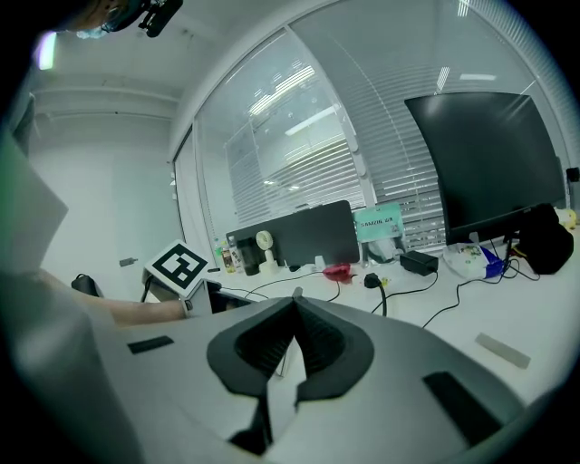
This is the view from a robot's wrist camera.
Query: How much distance separates the camera from the spot at [330, 263]? Report lengths in mm. Tell me briefly.
Result: 523 millimeters.
Query: Which is farther from the spot the photo was taken from, the spot at [404, 166] or the spot at [199, 267]? Tell me briefly.
Result: The spot at [404, 166] is the farther one.
Query: The spot at [309, 263] or the spot at [360, 304], which one's closer? Tell me briefly.
Result: Looks like the spot at [360, 304].
Query: So how far is the spot at [389, 227] from the spot at [309, 263]? Report lengths in mm. Tell me briefly.
Result: Estimated: 338 millimeters.
